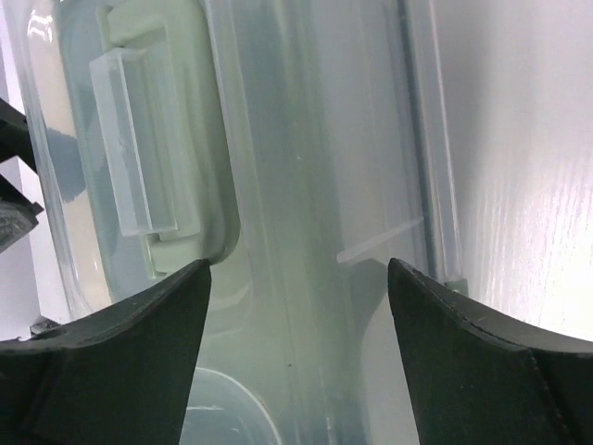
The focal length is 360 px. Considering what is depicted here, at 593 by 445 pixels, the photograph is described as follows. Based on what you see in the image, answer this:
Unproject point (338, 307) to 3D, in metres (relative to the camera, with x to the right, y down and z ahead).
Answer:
(0.014, 0.033, 0.151)

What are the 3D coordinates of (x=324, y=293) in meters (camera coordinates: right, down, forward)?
(0.008, 0.027, 0.149)

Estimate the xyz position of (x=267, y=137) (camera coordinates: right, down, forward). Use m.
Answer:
(-0.015, -0.035, 0.148)

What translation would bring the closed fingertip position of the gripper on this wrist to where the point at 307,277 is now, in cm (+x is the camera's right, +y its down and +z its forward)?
(0.2, 0.4, 0.0)

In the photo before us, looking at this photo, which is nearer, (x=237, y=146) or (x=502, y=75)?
(x=237, y=146)

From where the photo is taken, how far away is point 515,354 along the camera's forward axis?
0.061 metres

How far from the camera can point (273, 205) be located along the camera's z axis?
0.497 feet

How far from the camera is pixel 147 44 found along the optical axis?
0.170 metres

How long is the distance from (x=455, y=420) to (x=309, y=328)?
7.3 cm

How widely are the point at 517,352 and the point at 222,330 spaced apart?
14.0cm

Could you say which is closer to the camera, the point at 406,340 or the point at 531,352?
the point at 531,352

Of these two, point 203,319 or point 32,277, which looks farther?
point 32,277

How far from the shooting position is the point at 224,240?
6.62 inches

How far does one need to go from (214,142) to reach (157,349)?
0.314ft

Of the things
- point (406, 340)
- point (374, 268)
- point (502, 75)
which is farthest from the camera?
point (502, 75)

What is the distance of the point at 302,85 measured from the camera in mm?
144

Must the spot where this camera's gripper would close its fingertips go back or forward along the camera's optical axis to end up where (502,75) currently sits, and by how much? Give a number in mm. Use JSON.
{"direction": "forward", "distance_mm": 93}

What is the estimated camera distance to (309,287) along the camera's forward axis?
15.0 cm

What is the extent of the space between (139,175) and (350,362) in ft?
0.427

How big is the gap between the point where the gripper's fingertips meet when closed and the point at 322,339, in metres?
0.032

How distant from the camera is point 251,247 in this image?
15.9 centimetres

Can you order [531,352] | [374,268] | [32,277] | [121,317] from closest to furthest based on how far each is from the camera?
[531,352] → [121,317] → [374,268] → [32,277]

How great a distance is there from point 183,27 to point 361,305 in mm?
139

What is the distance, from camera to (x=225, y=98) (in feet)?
0.494

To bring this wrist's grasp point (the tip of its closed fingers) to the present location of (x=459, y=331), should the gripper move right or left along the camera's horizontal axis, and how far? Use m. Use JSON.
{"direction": "right", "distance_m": 0.036}

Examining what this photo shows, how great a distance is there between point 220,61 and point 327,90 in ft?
0.145

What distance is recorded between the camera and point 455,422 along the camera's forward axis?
8.8 cm
